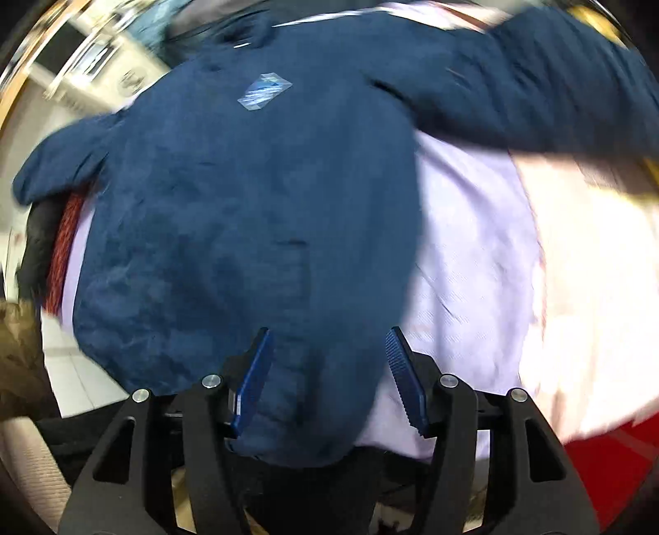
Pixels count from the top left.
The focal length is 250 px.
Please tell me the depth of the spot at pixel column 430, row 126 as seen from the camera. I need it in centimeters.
21.3cm
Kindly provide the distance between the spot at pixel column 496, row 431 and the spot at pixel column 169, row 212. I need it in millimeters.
350mm
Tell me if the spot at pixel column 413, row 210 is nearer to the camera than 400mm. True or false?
true
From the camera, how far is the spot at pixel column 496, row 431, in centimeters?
6.2cm
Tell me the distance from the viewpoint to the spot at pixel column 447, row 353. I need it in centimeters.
19.2cm
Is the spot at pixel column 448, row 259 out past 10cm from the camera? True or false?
true
